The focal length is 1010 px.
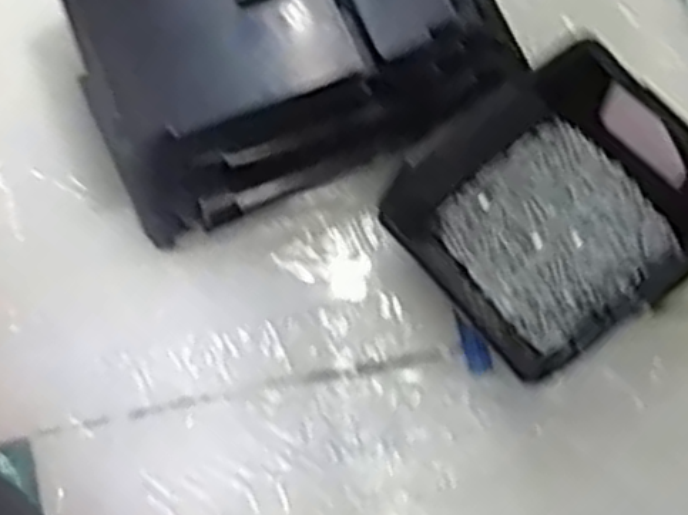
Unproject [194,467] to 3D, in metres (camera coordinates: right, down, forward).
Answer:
(-0.074, 0.103, 0.490)

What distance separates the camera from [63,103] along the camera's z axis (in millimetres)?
552

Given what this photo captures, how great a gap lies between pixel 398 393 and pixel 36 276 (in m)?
0.197

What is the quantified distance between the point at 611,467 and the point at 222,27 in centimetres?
28.0

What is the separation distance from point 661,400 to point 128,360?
0.259m

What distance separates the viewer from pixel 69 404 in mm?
499

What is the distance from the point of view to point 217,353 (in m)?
0.506

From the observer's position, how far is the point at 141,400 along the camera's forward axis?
0.499m

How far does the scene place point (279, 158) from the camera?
0.495 metres

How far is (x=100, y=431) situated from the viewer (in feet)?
1.628

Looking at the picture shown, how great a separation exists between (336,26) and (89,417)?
9.02 inches

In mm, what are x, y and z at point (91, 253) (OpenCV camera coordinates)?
(-133, -2, 523)

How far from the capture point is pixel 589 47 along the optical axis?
0.501 meters

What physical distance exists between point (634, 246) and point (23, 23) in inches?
14.07

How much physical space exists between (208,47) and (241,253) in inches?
4.22

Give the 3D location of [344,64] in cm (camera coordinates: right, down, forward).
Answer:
(-0.1, -9.3, 48.6)

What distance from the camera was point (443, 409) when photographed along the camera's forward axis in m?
0.495

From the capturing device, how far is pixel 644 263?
50.9cm

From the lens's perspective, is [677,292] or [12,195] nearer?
[677,292]
